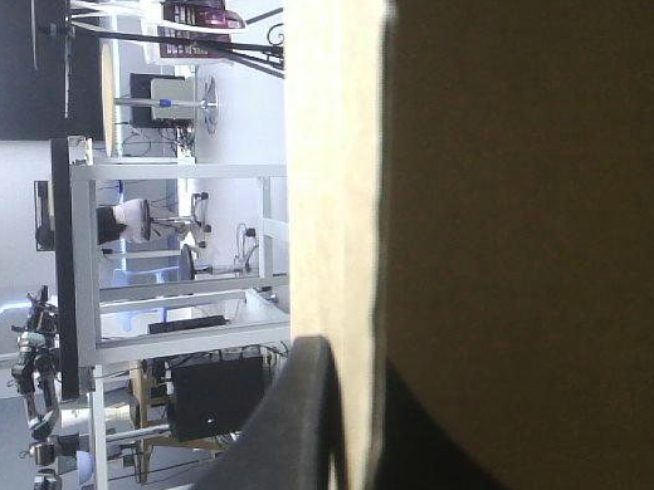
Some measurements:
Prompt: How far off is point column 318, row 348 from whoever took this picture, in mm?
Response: roughly 111 millimetres

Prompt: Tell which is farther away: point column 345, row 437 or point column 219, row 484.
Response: point column 345, row 437

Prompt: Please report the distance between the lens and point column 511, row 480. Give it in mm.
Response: roughly 101 millimetres

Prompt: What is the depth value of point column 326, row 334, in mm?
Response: roughly 118 millimetres

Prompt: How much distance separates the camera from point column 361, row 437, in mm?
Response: roughly 88 millimetres

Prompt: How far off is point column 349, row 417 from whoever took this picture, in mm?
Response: roughly 96 millimetres

